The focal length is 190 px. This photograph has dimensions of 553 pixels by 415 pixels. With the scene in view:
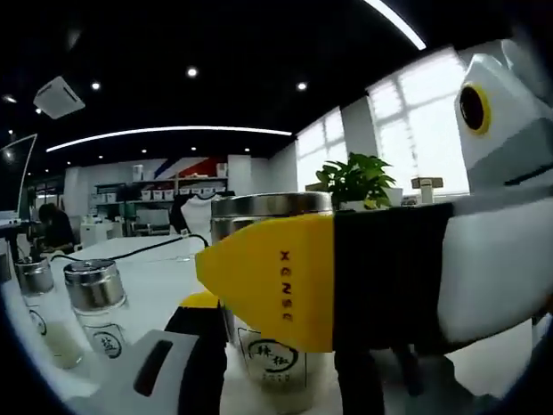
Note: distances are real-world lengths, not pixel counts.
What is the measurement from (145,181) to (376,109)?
17.787 ft

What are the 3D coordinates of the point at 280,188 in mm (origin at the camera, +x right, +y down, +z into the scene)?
(125, -540, 5259)

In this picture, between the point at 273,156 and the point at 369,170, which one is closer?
the point at 369,170

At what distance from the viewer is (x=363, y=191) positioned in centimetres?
76.8

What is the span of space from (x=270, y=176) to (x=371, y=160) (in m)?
4.90

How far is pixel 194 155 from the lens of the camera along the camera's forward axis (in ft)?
15.83

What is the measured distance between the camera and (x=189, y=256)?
0.45 meters

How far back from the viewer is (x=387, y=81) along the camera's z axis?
6.159ft

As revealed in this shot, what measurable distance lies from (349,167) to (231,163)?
15.556ft

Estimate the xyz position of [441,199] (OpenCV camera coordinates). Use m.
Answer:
(1.814, -0.096, 1.466)

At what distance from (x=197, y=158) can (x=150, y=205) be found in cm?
188.4

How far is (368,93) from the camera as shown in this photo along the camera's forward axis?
226.4cm

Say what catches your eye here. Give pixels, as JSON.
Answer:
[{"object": "printed label", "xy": [272, 357]}]

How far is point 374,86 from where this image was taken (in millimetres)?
2124

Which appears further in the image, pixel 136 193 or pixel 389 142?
pixel 136 193

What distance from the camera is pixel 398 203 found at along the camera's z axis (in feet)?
3.70

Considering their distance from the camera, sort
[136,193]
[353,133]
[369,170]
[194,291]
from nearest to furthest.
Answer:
1. [194,291]
2. [369,170]
3. [353,133]
4. [136,193]

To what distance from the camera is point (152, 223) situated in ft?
13.18
